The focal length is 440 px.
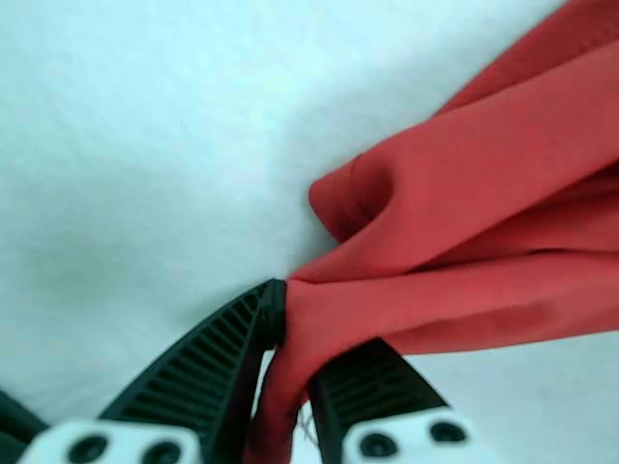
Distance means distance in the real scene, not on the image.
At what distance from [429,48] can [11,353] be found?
0.149m

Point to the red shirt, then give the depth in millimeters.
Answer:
[464, 214], 101 millimeters

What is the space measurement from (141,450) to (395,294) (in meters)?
0.062

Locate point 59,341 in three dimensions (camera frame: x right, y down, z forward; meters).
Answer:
(-0.076, 0.033, 0.134)

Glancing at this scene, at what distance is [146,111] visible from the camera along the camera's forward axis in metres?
0.105

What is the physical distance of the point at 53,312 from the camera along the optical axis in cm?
13.0

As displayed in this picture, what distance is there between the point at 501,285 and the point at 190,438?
0.260 feet

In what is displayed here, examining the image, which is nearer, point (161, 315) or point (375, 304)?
point (375, 304)

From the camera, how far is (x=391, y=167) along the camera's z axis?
0.102 metres

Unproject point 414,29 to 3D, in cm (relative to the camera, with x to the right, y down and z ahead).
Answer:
(2.4, -4.6, 9.9)

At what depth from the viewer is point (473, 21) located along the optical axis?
0.322ft

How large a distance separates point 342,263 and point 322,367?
27mm

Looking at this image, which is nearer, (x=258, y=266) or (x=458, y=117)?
(x=458, y=117)

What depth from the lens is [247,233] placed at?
0.392 feet

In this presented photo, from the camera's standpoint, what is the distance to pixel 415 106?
0.348 ft

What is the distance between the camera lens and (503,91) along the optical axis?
0.324 feet

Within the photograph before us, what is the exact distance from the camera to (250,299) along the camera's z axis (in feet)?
0.399
